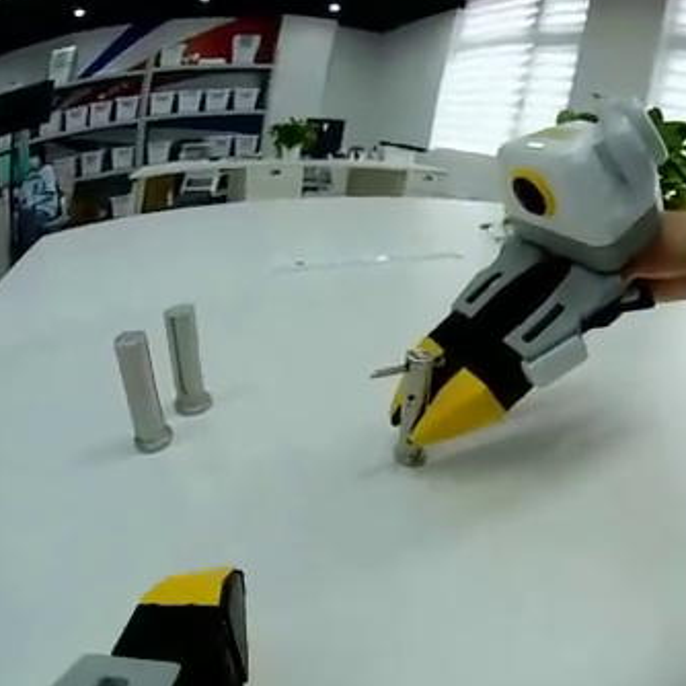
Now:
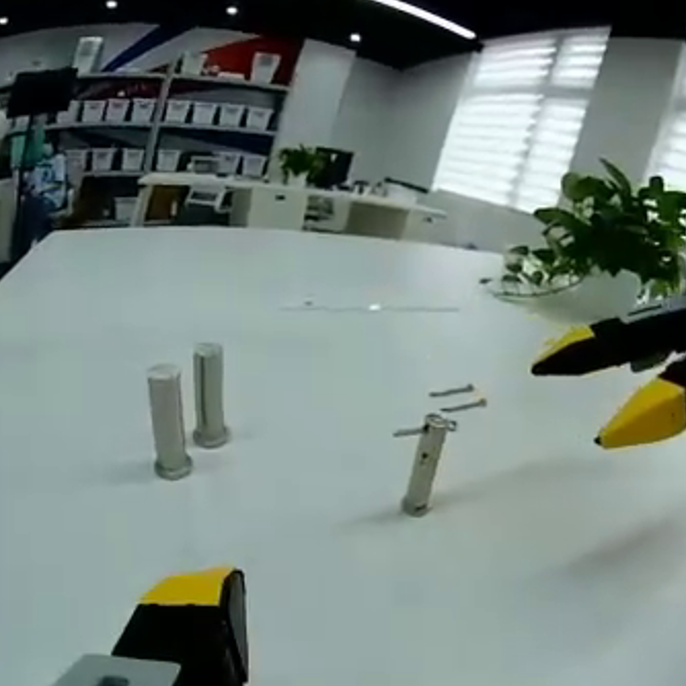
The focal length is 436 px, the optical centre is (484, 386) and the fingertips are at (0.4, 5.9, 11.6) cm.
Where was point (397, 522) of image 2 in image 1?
[391, 474]
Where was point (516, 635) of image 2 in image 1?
[523, 593]
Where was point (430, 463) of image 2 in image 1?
[417, 405]
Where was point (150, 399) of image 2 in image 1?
[120, 369]
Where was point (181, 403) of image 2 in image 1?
[152, 370]
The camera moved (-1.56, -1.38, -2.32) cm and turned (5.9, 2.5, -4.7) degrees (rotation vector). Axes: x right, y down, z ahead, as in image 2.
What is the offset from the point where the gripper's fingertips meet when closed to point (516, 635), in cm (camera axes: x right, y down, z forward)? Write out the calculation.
In image 1: (523, 593)
Lens distortion: too large to triangulate
Depth by eye: about 18.9 cm
Right of the camera: about 1.6 cm
Down from the camera: about 12.3 cm
Offset = (right, down, depth) - fingertips = (1.6, 12.3, 18.9) - (0.4, 5.9, 11.6) = (1.2, 6.4, 7.3) cm
Would the fingertips close on that exact spot? no
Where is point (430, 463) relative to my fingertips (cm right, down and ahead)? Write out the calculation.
In image 1: (417, 405)
Lens distortion: small
Without the rotation = (417, 405) rotated by (-5.9, -2.5, 4.7) degrees = (393, 444)
Shift in x = 393 - 430 = -37 px
Pixels from centre = 393 - 484 = -91 px
Depth = (focal length * move right - pixels from centre * move ahead) / shift = (436 * (-1.56) - (-91) * (-2.32)) / (-37) = (-680.16 - 211.12) / (-37) = -891.28 / (-37) = 24.1 cm
Right of the camera = (x - centre x) * depth / focal length = (430 - 484) * 24.1 / 436 = -3.0 cm
Down from the camera = (y - centre y) * depth / focal length = (463 - 386) * 24.1 / 436 = 4.3 cm
Offset = (right, down, depth) - fingertips = (-3.0, 4.3, 24.1) - (0.4, 5.9, 11.6) = (-3.4, -1.6, 12.5) cm
Would the fingertips close on that exact spot? no
